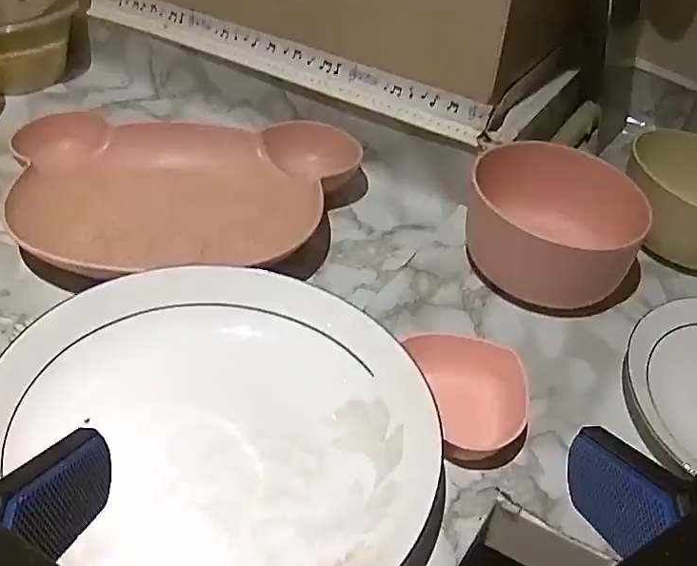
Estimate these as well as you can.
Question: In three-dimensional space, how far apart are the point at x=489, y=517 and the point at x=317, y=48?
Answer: I get 341 millimetres.

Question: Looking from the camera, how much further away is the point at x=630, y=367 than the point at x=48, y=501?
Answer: Close to 256 millimetres.

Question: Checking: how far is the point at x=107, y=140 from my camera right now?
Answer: 468 millimetres, roughly.

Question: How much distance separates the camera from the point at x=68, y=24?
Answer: Estimated at 566 millimetres.

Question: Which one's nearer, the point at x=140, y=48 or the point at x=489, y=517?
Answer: Closer: the point at x=489, y=517

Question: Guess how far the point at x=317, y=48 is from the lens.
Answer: 491 millimetres.

